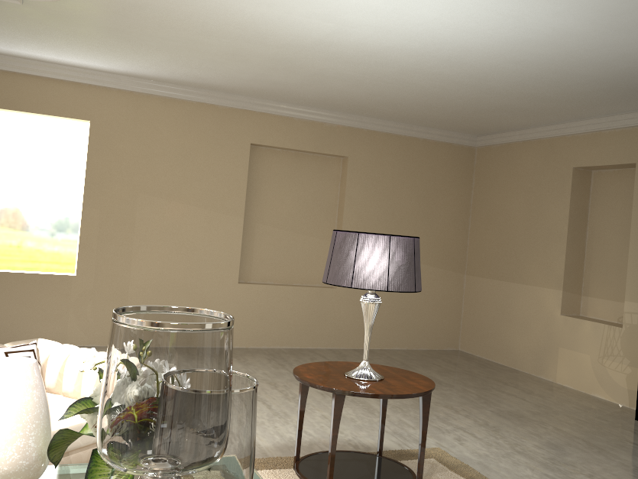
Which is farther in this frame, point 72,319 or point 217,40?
point 72,319

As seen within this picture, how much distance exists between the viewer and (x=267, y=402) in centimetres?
457

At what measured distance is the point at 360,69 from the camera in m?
4.86

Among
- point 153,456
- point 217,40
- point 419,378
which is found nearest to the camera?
point 153,456

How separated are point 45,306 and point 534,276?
14.5ft

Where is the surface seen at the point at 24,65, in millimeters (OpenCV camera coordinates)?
(-2432, -1438, 5597)

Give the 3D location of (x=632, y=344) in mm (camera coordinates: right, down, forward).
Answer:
(2475, 833, 5319)

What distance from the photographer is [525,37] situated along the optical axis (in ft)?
12.4

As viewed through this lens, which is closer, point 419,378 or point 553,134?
point 419,378

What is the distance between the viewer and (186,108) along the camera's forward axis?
616 cm

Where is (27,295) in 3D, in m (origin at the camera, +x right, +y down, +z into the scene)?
(-2.44, 0.47, 5.73)

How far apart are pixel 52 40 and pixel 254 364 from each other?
298 cm

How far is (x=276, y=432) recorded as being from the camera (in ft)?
12.9

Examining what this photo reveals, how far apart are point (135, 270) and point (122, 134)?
3.93 feet

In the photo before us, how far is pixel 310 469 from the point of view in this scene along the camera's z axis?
321 centimetres

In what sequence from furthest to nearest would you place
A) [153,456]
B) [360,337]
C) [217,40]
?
[360,337], [217,40], [153,456]

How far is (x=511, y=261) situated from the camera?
673cm

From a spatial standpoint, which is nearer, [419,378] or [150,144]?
[419,378]

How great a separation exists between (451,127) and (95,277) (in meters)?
3.81

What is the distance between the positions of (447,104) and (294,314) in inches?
97.9

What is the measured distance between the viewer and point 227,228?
636cm

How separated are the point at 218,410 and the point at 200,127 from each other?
5.21 metres

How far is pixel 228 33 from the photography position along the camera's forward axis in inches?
168
